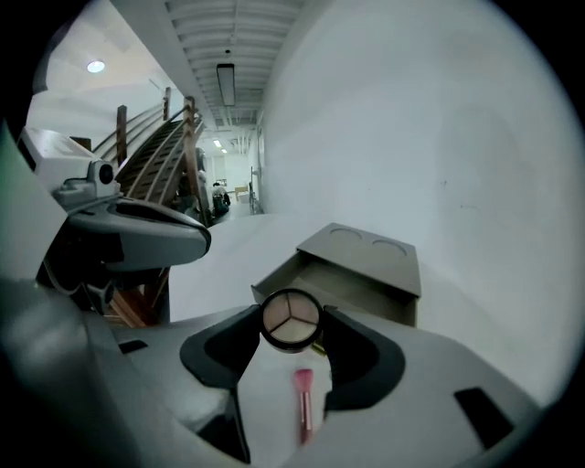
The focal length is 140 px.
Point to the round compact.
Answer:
(290,318)

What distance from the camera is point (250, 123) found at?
3.26 meters

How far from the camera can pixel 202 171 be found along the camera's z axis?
8.686ft

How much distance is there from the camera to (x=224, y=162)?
12.754ft

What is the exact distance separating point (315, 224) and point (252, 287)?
396 millimetres

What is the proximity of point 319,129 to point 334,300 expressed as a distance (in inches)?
34.17

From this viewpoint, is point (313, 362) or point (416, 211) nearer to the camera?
point (313, 362)

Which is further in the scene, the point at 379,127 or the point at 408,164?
the point at 379,127

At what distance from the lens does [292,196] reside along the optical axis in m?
1.28

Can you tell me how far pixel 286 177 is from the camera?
53.78 inches

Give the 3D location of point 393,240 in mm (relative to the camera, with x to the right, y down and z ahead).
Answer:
(262, 11, 312)

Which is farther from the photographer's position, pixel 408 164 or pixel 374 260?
pixel 408 164

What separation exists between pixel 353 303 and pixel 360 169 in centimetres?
48.7

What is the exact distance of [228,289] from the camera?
246mm

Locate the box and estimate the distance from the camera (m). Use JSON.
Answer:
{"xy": [371, 261], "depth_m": 0.240}

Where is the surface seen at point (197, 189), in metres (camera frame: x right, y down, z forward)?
(-1.714, -0.846, 2.120)

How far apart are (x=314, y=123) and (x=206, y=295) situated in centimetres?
98.4

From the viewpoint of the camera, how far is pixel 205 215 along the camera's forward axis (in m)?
2.37

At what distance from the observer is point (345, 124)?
488 millimetres
